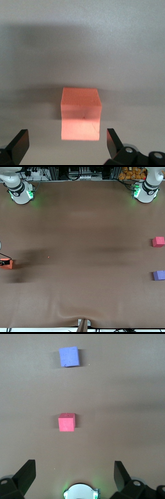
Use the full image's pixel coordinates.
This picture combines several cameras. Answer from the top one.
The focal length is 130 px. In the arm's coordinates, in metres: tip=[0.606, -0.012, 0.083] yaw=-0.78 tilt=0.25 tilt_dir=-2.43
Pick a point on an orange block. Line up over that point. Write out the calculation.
Orange block: at (80, 113)
Spot straight below the gripper: (69, 117)
Offset right in the picture ≈ 0.016 m
Offset up in the picture ≈ 0.006 m
Picture right, in the arm's axes = (cos(yaw), sin(yaw)) = (cos(-0.78), sin(-0.78)) = (0.711, -0.703)
Picture up, in the arm's axes = (-sin(yaw), cos(yaw)) = (0.703, 0.711)
Move = offset right · picture right + offset up · picture up = 0.016 · (0.711, -0.703) + 0.006 · (0.703, 0.711) = (0.016, -0.007) m
Target = tip + move = (0.606, -0.012) + (0.016, -0.007) = (0.622, -0.019) m
Distance to move = √(0.016² + (-0.007)²) = 0.017 m
Lined up before the move (within 0.02 m)? 0.017 < 0.02, so yes
